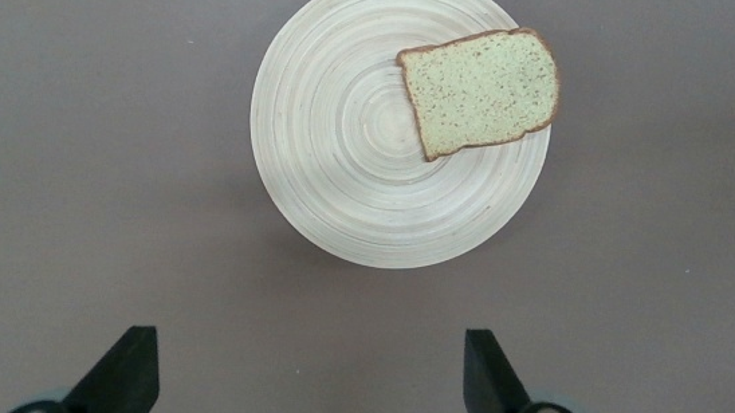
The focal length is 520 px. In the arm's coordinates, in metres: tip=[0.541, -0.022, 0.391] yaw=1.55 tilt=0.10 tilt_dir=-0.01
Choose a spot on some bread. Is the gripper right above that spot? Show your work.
Bread: at (483, 89)
Where the gripper would land: (335, 133)
Error right in the picture ≈ 0.144 m
Error up in the picture ≈ 0.045 m
Picture right, in the arm's axes = (cos(yaw), sin(yaw)) = (cos(1.55), sin(1.55)) = (0.021, 1.000)
Picture up, in the arm's axes = (-sin(yaw), cos(yaw)) = (-1.000, 0.021)
Move = error right × picture right + error up × picture up = 0.144 × (0.021, 1.000) + 0.045 × (-1.000, 0.021) = (-0.042, 0.145) m
Goal = tip + move = (0.541, -0.022) + (-0.042, 0.145) = (0.499, 0.123) m
Length of the move = √((-0.042)² + 0.145²) = 0.151 m
Lined up (within 0.02 m)? 0.151 ≥ 0.02, so no
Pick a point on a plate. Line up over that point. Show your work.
Plate: at (346, 173)
Where the gripper would land: (335, 133)
Error right in the picture ≈ 0.011 m
Error up in the picture ≈ -0.043 m
Picture right, in the arm's axes = (cos(yaw), sin(yaw)) = (cos(1.55), sin(1.55)) = (0.021, 1.000)
Picture up, in the arm's axes = (-sin(yaw), cos(yaw)) = (-1.000, 0.021)
Move = error right × picture right + error up × picture up = 0.011 × (0.021, 1.000) + (-0.043) × (-1.000, 0.021) = (0.043, 0.010) m
Goal = tip + move = (0.541, -0.022) + (0.043, 0.010) = (0.584, -0.012) m
Length of the move = √(0.043² + 0.010²) = 0.044 m
Lined up already (within 0.02 m)? 0.044 ≥ 0.02, so no
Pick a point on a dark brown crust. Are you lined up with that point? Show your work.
Dark brown crust: at (519, 30)
Where the gripper would land: (335, 133)
Error right in the picture ≈ 0.173 m
Error up in the picture ≈ 0.100 m
Picture right, in the arm's axes = (cos(yaw), sin(yaw)) = (cos(1.55), sin(1.55)) = (0.021, 1.000)
Picture up, in the arm's axes = (-sin(yaw), cos(yaw)) = (-1.000, 0.021)
Move = error right × picture right + error up × picture up = 0.173 × (0.021, 1.000) + 0.100 × (-1.000, 0.021) = (-0.096, 0.175) m
Goal = tip + move = (0.541, -0.022) + (-0.096, 0.175) = (0.445, 0.153) m
Length of the move = √((-0.096)² + 0.175²) = 0.200 m
Lined up (within 0.02 m)? 0.200 ≥ 0.02, so no
